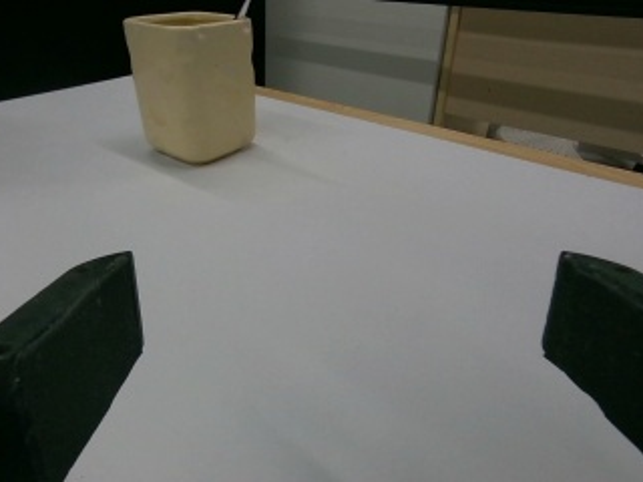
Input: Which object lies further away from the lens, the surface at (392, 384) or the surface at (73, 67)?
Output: the surface at (73, 67)
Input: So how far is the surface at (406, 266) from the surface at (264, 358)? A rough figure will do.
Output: roughly 10 centimetres
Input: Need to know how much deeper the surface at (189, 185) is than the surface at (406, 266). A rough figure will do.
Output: roughly 8 centimetres
